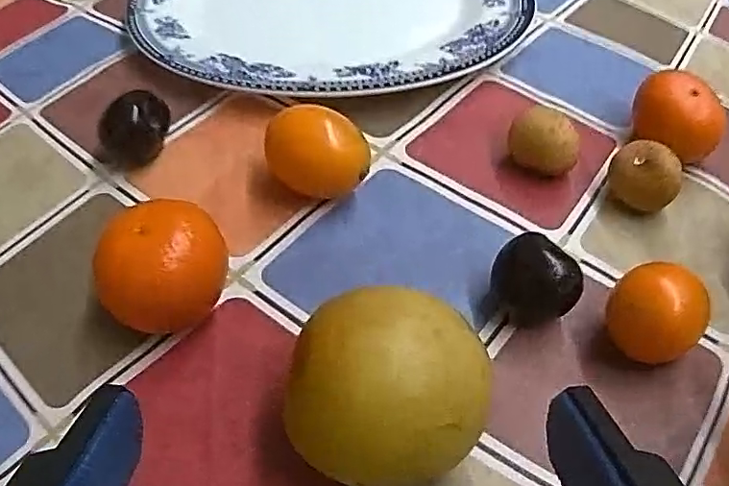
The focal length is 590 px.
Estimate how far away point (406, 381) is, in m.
0.117
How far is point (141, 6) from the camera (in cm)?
28.6
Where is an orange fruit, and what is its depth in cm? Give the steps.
Location: (161, 255)
Opposite edges: (92, 266), (227, 266)
Span in pixels = 227 − 92 = 135 px
True span ≈ 3.8 cm
Distance = focal length × true span ÷ span in pixels = 590 × 3.8 ÷ 135 = 16.6 cm
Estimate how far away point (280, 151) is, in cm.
19.3
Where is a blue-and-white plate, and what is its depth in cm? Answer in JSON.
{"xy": [322, 0], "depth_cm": 30.2}
